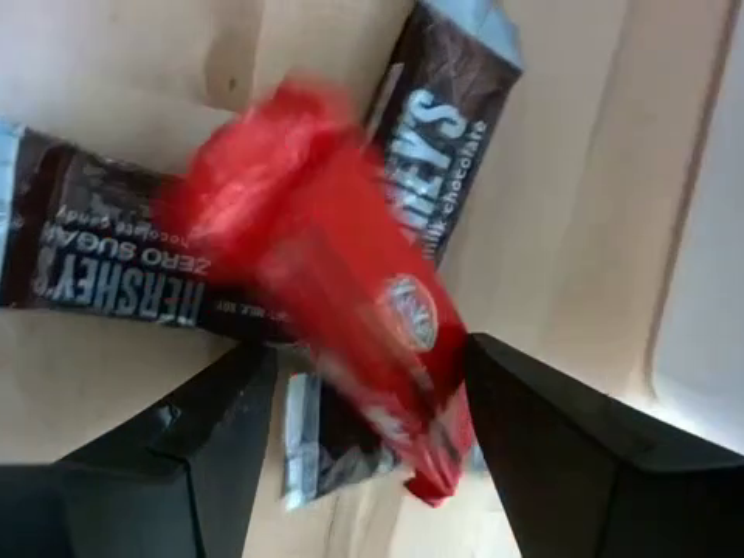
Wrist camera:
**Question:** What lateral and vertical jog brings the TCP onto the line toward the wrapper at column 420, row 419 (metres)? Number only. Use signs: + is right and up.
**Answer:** [0.007, -0.004]

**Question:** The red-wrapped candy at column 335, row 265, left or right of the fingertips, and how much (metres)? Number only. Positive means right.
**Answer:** -0.010

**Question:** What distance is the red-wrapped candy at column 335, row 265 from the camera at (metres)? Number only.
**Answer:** 0.084

